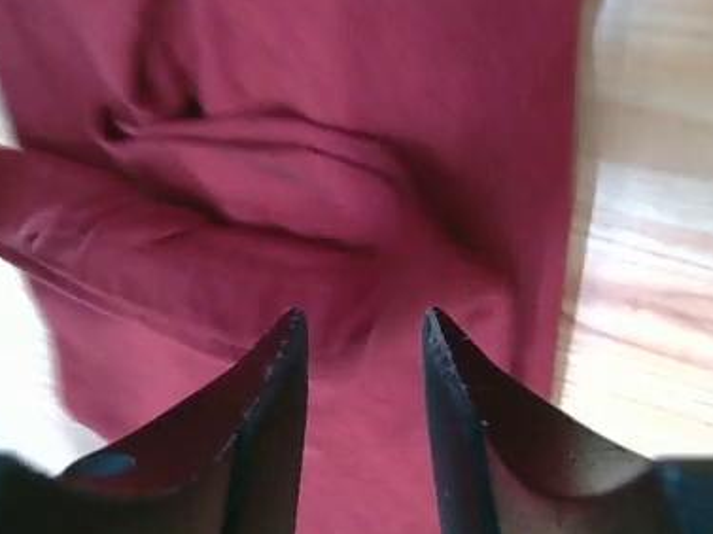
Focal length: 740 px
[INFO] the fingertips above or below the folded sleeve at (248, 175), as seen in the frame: below
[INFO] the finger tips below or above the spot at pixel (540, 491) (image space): above
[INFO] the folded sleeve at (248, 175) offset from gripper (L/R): 3.2 cm left
